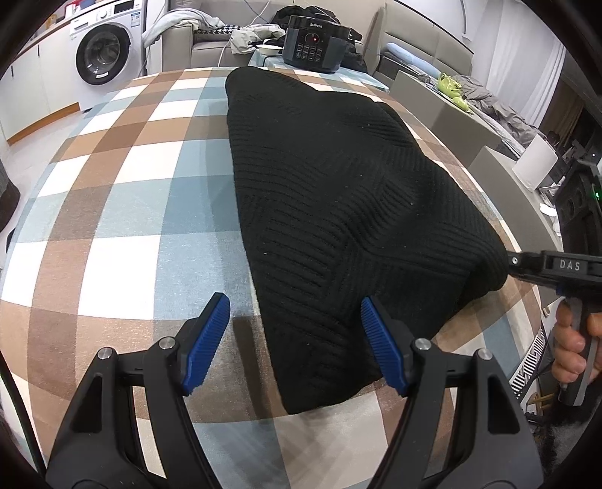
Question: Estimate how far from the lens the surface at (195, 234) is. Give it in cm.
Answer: approximately 17.1 cm

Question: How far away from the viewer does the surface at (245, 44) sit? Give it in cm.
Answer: approximately 107.1 cm

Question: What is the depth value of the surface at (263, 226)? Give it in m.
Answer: approximately 0.133 m

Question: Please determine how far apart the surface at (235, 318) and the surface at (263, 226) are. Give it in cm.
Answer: approximately 6.3 cm

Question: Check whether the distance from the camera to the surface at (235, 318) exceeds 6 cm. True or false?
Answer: true

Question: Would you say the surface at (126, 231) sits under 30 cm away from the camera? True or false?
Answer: true

